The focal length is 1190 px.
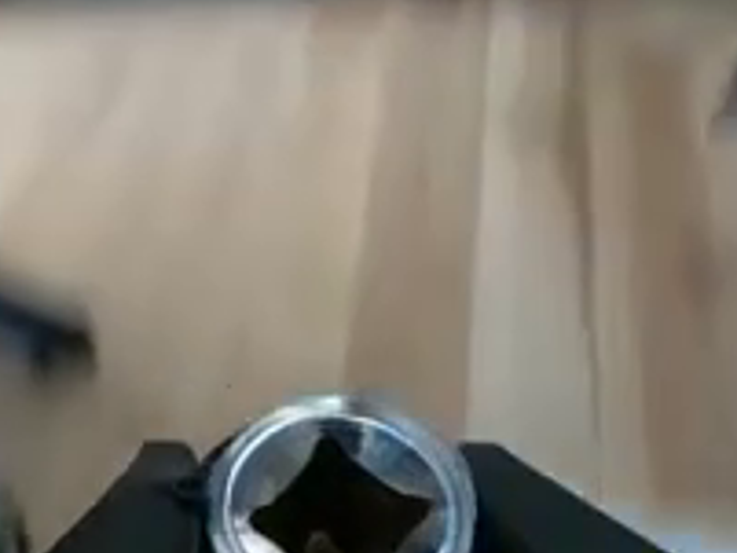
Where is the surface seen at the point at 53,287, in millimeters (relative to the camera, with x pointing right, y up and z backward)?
(-127, -4, -465)

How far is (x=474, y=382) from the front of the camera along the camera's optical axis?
1.351 ft

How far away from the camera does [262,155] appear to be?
0.521m

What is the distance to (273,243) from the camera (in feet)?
1.559

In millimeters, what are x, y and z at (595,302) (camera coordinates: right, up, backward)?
(80, -9, -438)

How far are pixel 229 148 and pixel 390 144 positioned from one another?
71mm

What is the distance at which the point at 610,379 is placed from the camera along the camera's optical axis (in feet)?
1.345

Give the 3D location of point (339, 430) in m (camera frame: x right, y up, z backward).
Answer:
(-0.003, -0.012, -0.095)

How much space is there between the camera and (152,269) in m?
0.468

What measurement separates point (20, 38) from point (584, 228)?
323mm

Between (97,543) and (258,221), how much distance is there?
1.339ft

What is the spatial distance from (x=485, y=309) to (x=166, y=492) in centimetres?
35.3

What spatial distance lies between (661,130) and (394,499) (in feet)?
1.456

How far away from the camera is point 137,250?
477 millimetres

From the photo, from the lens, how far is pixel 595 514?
0.091 meters

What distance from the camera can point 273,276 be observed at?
0.460 metres

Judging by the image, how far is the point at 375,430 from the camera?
9.5 centimetres
